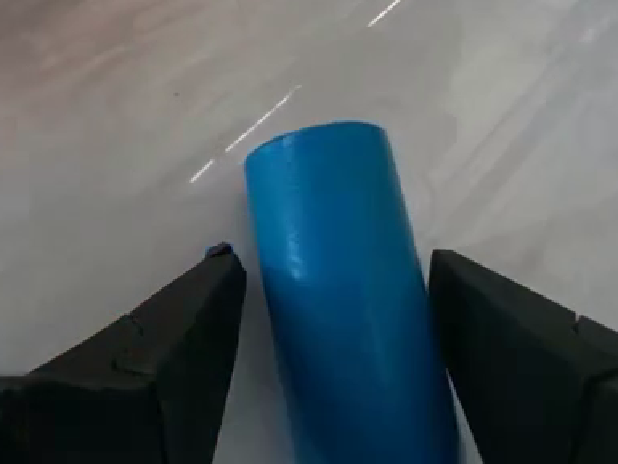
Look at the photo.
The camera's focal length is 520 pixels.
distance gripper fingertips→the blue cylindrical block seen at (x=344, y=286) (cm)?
1.9 centimeters.
